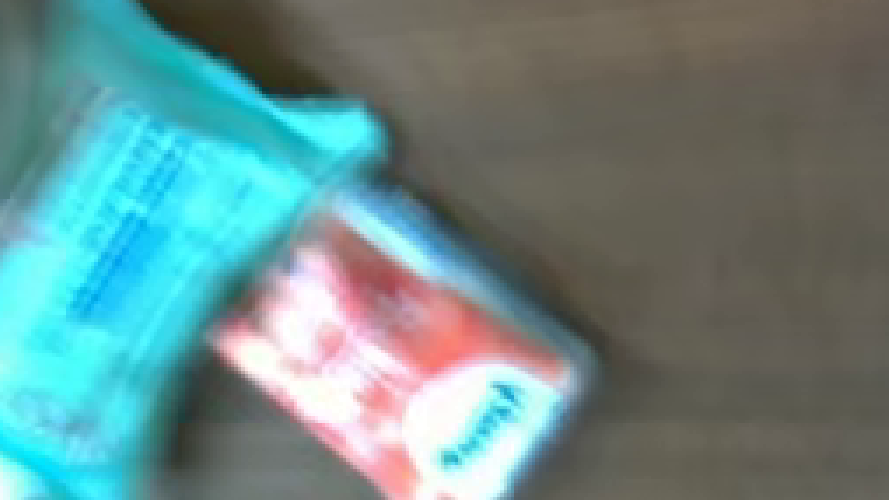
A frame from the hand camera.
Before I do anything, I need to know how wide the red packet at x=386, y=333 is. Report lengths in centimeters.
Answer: 7.2 centimeters
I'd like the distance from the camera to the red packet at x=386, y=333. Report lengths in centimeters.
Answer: 25.4 centimeters
